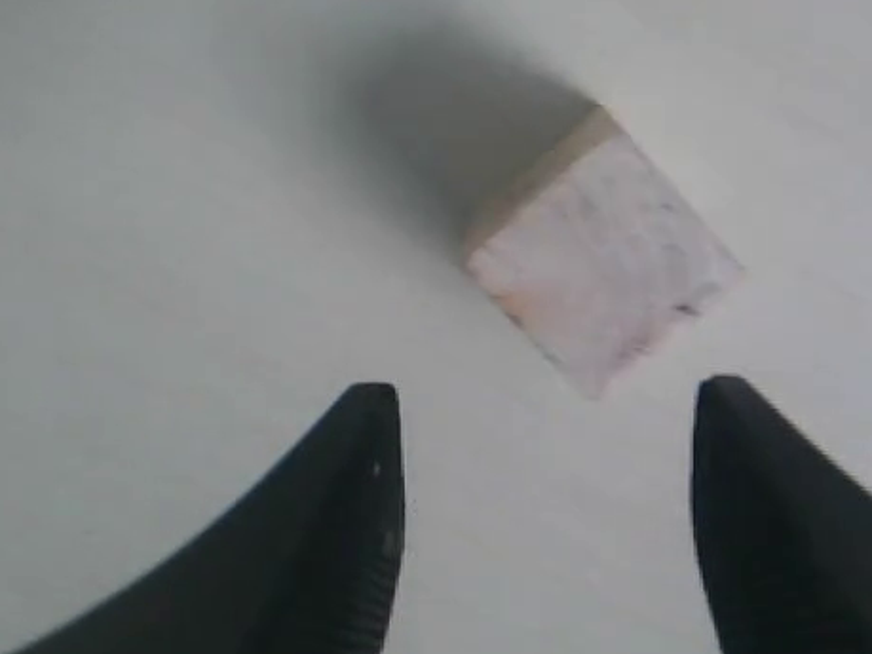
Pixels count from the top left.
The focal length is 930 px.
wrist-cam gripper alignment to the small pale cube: Right 9 mm; up 2 mm
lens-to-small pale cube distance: 173 mm
